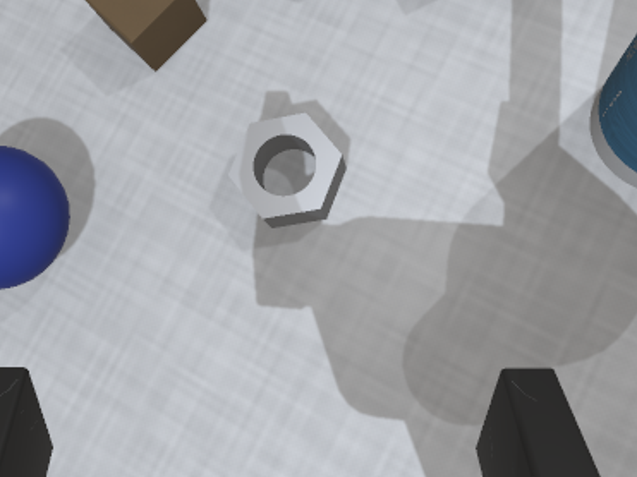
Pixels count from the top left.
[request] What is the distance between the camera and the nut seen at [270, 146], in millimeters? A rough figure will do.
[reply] 297
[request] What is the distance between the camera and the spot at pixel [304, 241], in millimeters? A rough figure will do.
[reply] 302
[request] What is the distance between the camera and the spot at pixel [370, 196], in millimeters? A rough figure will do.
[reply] 302
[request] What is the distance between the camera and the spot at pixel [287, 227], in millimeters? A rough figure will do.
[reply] 304
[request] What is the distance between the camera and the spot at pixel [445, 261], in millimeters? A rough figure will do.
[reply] 294
